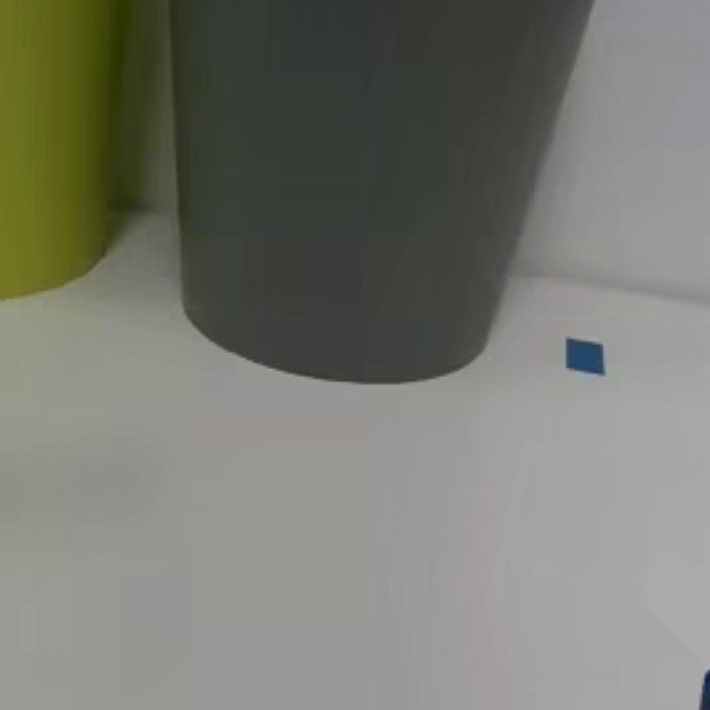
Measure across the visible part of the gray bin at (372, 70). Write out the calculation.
Physical size ≈ 16.3 cm
Edge pixels: (173, 68), (555, 118)
Size in pixels = √((555 − 173)² + (118 − 68)²) = 385 px
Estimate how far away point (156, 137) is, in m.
0.610
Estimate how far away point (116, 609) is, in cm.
32.3
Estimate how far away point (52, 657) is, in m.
0.301
